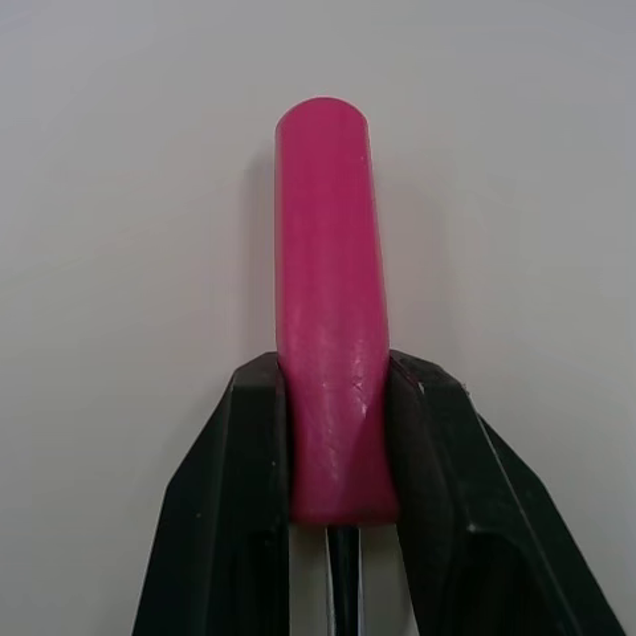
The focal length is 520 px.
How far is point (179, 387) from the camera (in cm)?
10.2
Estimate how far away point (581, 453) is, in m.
0.098
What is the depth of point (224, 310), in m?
0.110
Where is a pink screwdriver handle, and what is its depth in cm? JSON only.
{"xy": [331, 304], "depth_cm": 9.0}
